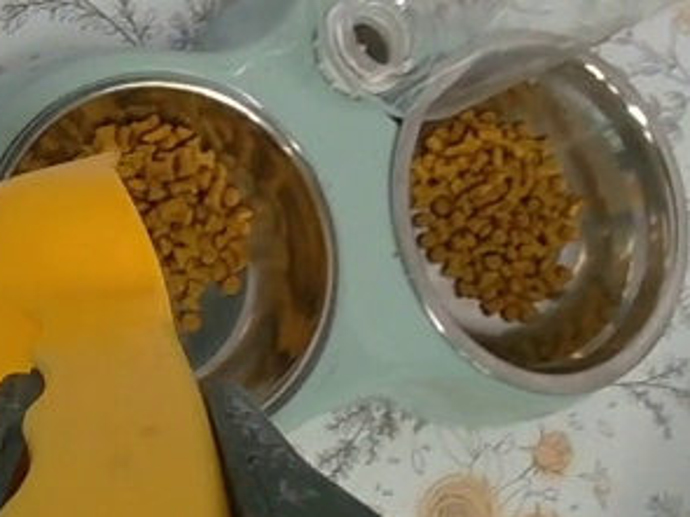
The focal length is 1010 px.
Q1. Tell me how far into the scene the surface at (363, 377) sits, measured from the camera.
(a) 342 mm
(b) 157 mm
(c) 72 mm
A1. a

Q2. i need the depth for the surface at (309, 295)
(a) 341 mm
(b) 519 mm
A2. a

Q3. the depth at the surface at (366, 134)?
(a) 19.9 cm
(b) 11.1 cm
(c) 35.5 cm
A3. c

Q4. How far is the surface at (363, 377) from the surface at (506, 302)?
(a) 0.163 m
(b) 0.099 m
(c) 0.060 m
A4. b

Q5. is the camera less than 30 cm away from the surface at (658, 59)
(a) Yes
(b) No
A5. b

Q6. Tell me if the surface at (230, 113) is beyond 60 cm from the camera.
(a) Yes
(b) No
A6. b

